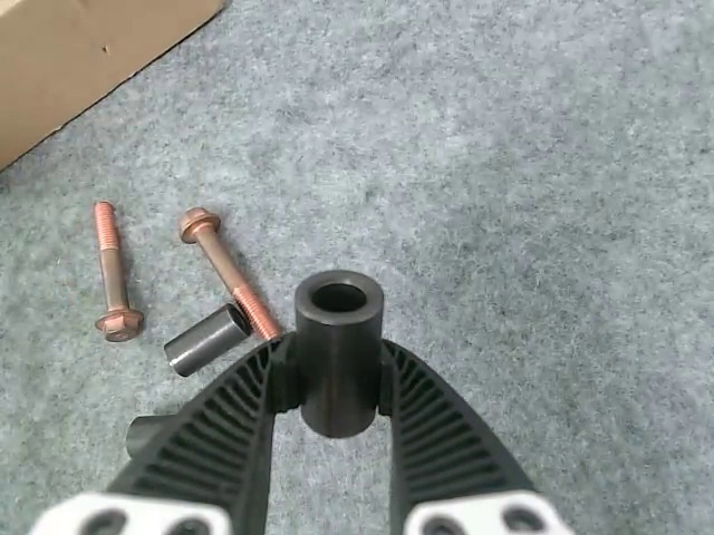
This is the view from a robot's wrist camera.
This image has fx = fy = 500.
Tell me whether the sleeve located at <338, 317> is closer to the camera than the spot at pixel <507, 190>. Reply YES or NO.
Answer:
YES
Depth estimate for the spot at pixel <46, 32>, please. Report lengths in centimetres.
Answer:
24.1 cm
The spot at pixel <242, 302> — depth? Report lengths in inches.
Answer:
9.0 in
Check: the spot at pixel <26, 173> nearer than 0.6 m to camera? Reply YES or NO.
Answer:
YES
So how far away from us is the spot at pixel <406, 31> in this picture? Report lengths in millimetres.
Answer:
266 mm
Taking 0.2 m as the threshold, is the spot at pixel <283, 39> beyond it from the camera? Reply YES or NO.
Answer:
YES
